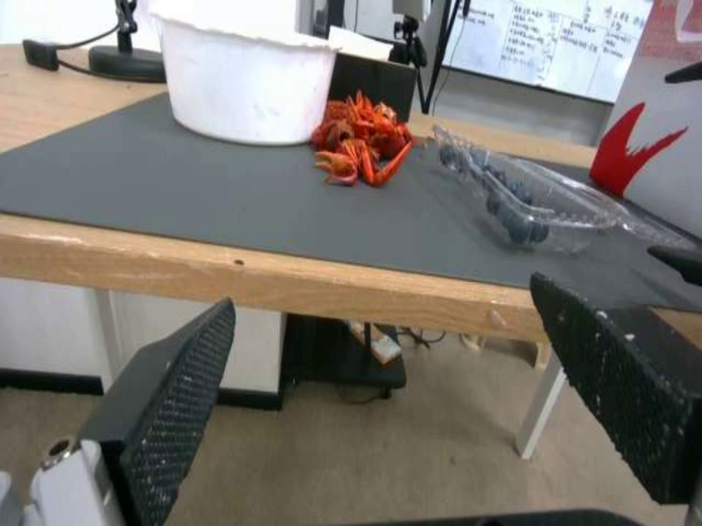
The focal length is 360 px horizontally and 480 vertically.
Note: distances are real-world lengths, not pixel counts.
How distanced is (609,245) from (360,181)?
0.840 feet

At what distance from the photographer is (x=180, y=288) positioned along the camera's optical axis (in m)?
0.227

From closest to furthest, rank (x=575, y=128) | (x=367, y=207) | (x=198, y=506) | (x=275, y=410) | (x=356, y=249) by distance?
(x=356, y=249) < (x=367, y=207) < (x=198, y=506) < (x=275, y=410) < (x=575, y=128)

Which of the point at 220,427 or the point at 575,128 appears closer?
the point at 220,427

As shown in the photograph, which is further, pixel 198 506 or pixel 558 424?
pixel 558 424

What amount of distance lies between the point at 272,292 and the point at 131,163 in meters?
0.188

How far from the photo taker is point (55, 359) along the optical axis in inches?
43.02

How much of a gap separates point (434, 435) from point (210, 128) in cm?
106.2

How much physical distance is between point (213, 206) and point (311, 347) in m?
1.035

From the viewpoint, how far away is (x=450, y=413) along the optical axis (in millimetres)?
1282

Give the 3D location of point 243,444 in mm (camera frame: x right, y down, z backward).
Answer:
(-323, 407, -1064)

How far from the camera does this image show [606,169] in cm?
53.8

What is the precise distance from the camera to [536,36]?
238.7cm

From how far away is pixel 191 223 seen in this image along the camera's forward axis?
0.253m

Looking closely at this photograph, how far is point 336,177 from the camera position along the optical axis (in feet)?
1.165

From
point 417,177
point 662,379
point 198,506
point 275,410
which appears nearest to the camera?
point 662,379

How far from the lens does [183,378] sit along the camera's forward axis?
0.287 ft

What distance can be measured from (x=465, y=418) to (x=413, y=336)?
370 millimetres

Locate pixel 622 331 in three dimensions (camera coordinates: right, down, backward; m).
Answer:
(0.065, 0.012, -0.085)

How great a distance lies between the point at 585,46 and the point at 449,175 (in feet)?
8.662

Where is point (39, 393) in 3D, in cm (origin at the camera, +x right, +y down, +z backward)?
(-96.7, 30.1, -109.1)

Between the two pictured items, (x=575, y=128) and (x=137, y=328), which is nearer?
(x=137, y=328)

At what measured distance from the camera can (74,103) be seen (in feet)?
1.453
